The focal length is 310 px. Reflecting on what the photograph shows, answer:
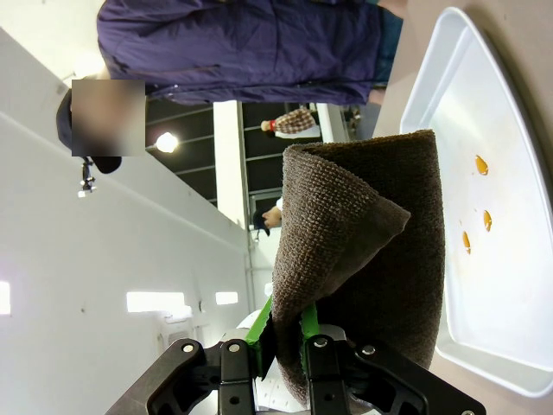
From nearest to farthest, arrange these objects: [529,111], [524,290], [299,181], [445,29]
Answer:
[299,181], [529,111], [524,290], [445,29]

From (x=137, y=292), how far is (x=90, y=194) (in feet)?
3.12

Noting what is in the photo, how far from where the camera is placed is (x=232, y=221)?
562.5cm

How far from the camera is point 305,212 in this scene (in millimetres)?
110

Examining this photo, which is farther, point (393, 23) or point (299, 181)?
point (393, 23)

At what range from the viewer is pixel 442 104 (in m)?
0.34

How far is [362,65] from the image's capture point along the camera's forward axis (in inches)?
25.28

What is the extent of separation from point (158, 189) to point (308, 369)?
338.1 centimetres

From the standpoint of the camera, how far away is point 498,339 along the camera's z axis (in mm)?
255

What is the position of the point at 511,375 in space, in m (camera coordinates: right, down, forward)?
(0.213, 0.147, 0.200)

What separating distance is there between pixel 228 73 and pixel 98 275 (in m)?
2.01

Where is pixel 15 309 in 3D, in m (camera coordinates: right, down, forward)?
(-1.455, 0.535, 1.257)

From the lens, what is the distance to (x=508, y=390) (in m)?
0.22

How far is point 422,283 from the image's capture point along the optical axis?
0.12 m

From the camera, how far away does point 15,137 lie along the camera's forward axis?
143.2cm

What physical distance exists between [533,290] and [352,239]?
21.9 cm

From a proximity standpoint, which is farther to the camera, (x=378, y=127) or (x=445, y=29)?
(x=378, y=127)

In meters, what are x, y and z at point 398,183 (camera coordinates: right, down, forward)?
(0.048, -0.012, 0.118)

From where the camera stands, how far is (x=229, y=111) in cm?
615.2

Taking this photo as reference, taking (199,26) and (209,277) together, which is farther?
(209,277)

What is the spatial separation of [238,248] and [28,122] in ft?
14.60

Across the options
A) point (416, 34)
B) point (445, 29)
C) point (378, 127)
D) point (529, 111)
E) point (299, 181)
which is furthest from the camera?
point (378, 127)

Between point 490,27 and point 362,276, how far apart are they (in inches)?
10.02
